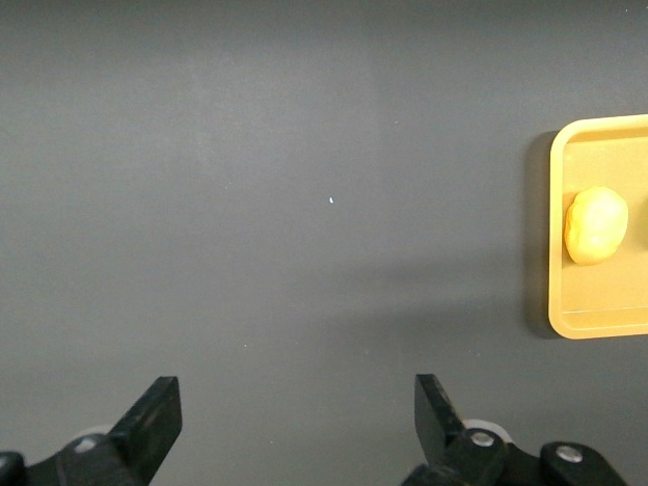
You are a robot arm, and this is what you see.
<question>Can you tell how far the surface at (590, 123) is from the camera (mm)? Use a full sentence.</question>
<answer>The camera sees the surface at (590, 123) at a depth of 459 mm.</answer>
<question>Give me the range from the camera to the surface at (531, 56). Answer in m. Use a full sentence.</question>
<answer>Seen from the camera, the surface at (531, 56) lies at a depth of 0.472 m.</answer>
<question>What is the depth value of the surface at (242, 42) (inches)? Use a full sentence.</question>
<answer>In camera coordinates, the surface at (242, 42) has a depth of 18.6 in.</answer>
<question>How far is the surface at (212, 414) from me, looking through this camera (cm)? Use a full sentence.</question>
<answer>From where the picture was taken, the surface at (212, 414) is about 54.3 cm away.</answer>
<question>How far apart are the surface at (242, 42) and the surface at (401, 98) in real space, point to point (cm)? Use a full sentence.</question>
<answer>A straight line from the surface at (242, 42) to the surface at (401, 98) would be 19.8 cm long.</answer>
